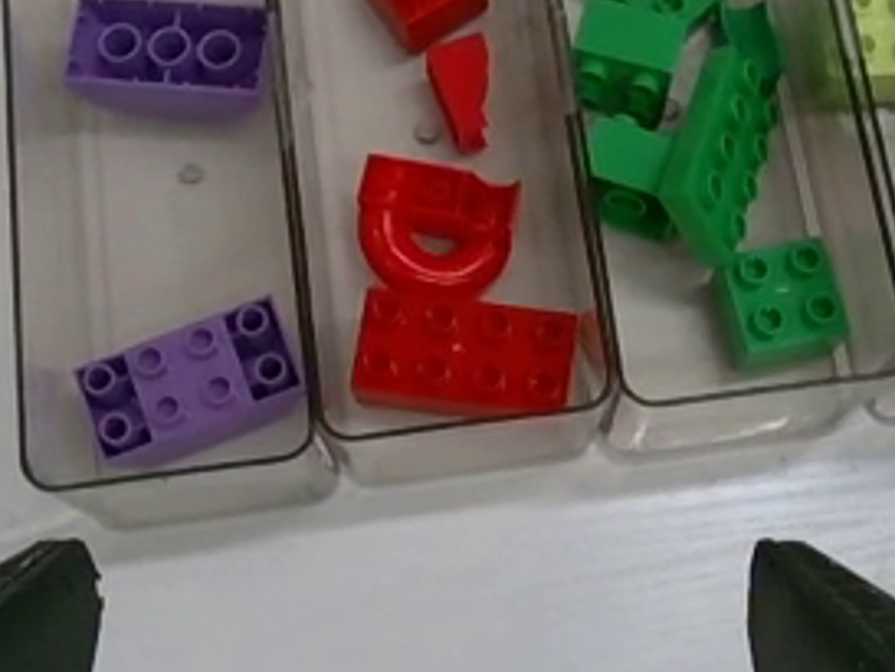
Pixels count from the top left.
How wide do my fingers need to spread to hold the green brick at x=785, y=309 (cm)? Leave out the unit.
3.4
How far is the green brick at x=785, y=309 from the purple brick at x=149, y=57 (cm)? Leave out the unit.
21.3
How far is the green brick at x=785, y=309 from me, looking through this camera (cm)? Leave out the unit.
37.7
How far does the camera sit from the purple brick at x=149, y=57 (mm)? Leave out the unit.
406
